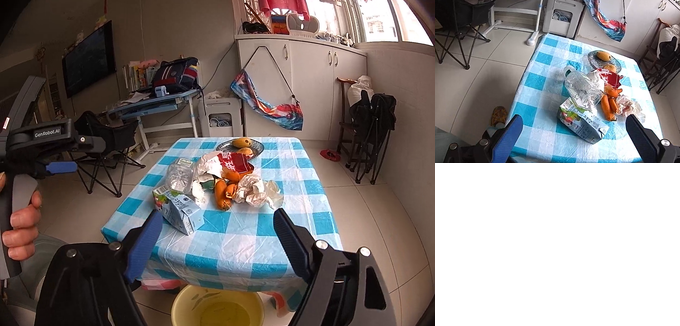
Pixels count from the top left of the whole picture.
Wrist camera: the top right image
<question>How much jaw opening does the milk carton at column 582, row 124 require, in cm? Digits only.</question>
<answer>6.3</answer>
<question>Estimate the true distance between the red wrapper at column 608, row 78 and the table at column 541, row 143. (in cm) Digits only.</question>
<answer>29.7</answer>
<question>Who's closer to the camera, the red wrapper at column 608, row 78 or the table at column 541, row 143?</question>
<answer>table</answer>
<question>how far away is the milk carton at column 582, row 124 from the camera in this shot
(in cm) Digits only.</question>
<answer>27.9</answer>
